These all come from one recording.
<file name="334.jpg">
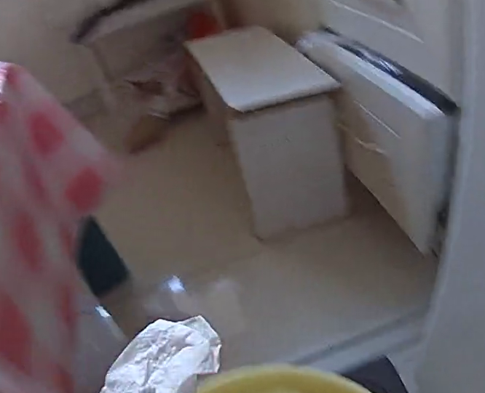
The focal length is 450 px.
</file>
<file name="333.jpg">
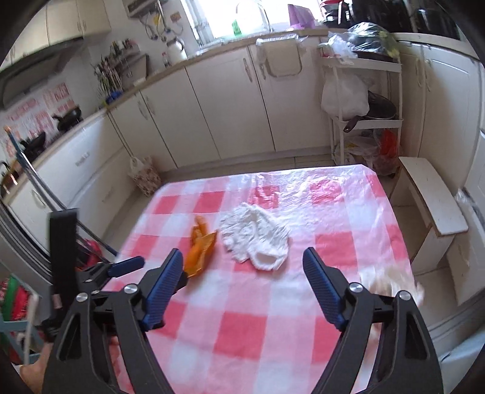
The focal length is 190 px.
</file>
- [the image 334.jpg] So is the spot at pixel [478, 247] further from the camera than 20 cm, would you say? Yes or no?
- yes
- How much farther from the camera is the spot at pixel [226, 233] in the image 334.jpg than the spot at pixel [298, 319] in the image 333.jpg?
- 62.8 cm
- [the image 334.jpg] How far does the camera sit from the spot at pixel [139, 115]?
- 111.1 cm
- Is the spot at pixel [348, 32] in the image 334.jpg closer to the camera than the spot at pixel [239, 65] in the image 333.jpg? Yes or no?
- yes
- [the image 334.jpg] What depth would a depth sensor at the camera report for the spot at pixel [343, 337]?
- 59.4 cm
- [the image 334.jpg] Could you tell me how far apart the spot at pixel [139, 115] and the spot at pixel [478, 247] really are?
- 97.2 cm
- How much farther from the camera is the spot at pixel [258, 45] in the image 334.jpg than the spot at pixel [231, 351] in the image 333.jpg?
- 65.2 cm
